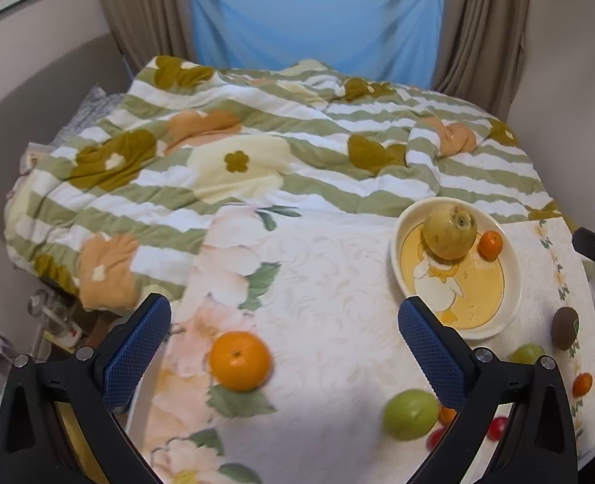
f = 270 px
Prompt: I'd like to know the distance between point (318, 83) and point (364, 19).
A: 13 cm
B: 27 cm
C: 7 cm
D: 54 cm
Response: D: 54 cm

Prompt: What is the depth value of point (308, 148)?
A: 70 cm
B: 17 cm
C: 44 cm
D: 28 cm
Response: A: 70 cm

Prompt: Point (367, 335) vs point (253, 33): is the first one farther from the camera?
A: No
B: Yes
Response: A: No

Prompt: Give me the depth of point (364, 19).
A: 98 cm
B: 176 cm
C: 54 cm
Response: A: 98 cm

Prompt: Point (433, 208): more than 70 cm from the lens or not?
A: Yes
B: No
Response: B: No

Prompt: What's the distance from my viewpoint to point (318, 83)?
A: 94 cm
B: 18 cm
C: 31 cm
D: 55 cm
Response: A: 94 cm

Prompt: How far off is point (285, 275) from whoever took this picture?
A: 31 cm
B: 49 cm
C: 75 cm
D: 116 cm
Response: A: 31 cm

